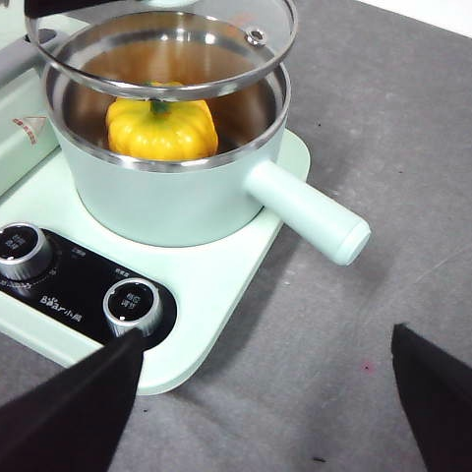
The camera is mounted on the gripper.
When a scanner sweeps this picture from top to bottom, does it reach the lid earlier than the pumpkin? yes
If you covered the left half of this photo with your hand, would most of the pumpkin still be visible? no
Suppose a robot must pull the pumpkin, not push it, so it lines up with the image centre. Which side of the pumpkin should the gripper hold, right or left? right
